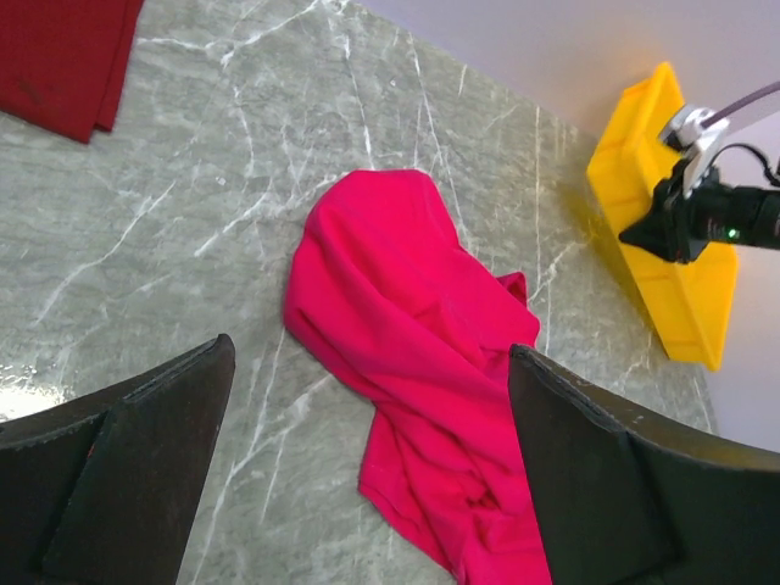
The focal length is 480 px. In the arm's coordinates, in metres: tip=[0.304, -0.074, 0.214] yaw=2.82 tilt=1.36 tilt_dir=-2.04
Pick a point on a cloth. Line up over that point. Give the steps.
Cloth: at (410, 322)
Where the gripper would land: (194, 431)
Gap right in the image ≈ 0.119 m
Gap up in the image ≈ 0.082 m
Image right, in the arm's axes = (cos(yaw), sin(yaw)) = (cos(2.82), sin(2.82)) = (-0.949, 0.316)
Image up, in the arm's axes = (-sin(yaw), cos(yaw)) = (-0.316, -0.949)
Move = gap right * image right + gap up * image up = 0.119 * (-0.949, 0.316) + 0.082 * (-0.316, -0.949) = (-0.139, -0.040) m
Target = tip + move = (0.304, -0.074) + (-0.139, -0.040) = (0.165, -0.114) m
Length of the move = sqrt((-0.139)^2 + (-0.040)^2) = 0.145 m
Lined up to begin with (within 0.02 m)? 0.145 >= 0.02, so no
